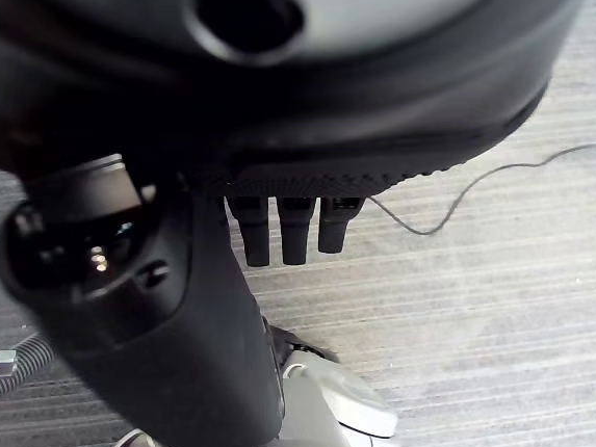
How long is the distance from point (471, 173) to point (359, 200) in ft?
1.85

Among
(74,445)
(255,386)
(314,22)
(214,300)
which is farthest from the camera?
(74,445)

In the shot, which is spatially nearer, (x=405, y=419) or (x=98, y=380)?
(x=98, y=380)

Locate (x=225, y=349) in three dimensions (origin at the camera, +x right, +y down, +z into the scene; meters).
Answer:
(-0.020, 0.035, 0.086)

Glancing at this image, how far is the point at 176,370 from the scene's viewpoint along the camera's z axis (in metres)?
0.07

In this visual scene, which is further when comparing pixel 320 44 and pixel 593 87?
pixel 593 87

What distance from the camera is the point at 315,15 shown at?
0.04m

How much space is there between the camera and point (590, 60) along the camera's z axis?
628 mm

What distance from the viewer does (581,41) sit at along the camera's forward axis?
637 millimetres

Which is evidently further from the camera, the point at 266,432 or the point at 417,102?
the point at 266,432

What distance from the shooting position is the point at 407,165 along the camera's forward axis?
0.07 meters

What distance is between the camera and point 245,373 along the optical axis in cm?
10.6

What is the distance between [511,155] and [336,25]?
681 millimetres

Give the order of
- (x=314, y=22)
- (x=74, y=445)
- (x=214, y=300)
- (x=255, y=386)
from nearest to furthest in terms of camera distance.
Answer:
(x=314, y=22) < (x=214, y=300) < (x=255, y=386) < (x=74, y=445)

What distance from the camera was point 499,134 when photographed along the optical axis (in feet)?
0.21

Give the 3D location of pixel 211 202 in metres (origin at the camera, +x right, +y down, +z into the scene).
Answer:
(-0.020, -0.005, 0.073)

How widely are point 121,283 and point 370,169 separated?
52 mm

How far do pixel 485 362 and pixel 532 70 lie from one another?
0.60m

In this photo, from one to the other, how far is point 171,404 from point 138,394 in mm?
15

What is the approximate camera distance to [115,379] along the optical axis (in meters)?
0.06

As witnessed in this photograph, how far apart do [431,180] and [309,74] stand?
598 millimetres

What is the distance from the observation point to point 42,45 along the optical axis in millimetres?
44

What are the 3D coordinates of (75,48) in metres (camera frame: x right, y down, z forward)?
(-0.032, -0.025, 0.045)
